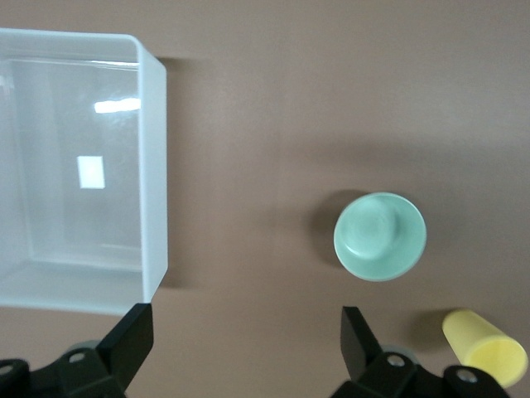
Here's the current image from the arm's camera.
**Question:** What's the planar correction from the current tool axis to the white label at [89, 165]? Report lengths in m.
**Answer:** Left: 0.247 metres; up: 0.089 metres

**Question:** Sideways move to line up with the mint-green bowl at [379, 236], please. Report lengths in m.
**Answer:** Right: 0.173 metres

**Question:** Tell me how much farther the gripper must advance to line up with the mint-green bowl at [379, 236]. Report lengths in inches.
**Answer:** 11.9 inches

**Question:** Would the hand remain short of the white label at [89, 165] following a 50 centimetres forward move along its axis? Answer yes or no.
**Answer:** No

